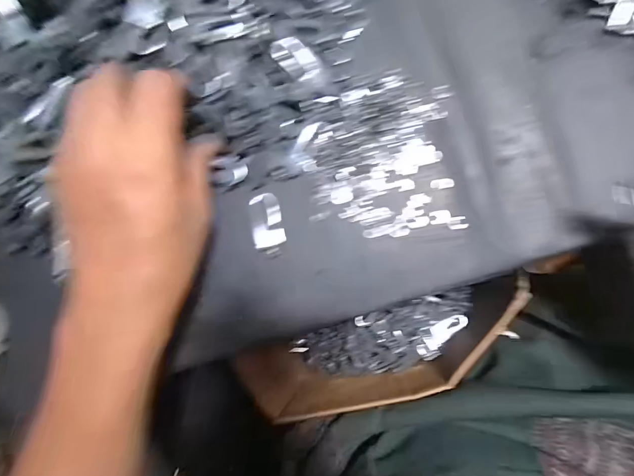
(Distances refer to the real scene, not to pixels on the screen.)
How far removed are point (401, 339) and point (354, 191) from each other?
21.9 centimetres

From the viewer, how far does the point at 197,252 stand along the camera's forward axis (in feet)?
0.70

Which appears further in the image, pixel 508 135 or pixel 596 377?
pixel 596 377

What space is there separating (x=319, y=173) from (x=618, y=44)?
0.694 ft

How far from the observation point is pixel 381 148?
0.789ft

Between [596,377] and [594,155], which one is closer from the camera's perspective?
[594,155]

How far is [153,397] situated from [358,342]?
240 mm

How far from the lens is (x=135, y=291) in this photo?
0.18m

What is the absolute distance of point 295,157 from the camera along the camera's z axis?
0.25 m

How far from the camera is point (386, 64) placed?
238 millimetres

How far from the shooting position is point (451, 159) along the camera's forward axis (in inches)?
9.09

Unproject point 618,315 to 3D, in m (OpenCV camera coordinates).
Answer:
(0.271, 0.069, 0.300)

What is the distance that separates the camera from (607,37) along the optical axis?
0.22m

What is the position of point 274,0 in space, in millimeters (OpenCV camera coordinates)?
(-27, -152, 231)

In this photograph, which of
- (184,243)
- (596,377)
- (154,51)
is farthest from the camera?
(596,377)

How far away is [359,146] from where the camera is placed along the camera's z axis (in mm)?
241

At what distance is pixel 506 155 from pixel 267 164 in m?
0.16

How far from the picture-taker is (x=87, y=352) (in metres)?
0.17

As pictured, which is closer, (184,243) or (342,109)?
(184,243)

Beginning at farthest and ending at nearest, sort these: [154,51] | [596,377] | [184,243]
[596,377] > [154,51] > [184,243]

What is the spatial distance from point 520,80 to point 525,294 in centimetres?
17.6

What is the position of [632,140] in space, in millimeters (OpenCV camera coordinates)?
(203, -63, 213)

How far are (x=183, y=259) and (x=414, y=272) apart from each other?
0.14 m
